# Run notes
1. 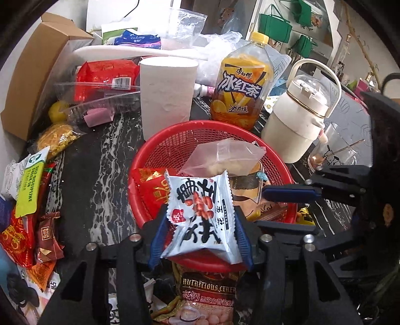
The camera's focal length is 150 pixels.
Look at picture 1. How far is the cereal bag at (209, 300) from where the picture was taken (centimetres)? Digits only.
9
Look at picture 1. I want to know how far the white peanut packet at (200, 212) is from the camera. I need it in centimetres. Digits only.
10
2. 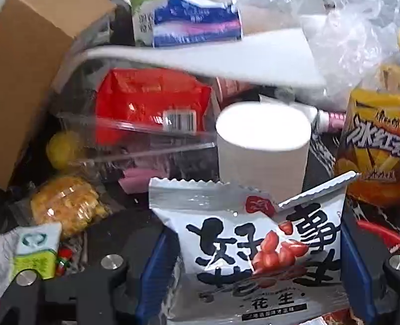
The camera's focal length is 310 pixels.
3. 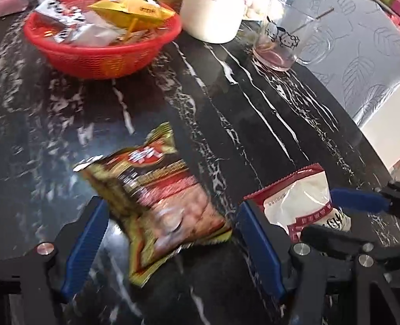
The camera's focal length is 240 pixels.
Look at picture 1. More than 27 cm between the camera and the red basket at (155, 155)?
no
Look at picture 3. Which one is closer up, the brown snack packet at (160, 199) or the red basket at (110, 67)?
brown snack packet
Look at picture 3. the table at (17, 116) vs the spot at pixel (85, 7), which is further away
spot at pixel (85, 7)
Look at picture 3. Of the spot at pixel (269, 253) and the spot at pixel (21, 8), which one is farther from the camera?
spot at pixel (21, 8)
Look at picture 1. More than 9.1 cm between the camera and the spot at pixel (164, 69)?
yes
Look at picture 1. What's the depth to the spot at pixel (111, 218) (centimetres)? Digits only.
15
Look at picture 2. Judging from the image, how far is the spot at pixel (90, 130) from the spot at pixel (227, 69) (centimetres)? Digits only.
18
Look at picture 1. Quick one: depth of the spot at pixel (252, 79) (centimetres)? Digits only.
20
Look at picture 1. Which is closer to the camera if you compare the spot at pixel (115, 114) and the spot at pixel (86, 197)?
spot at pixel (86, 197)
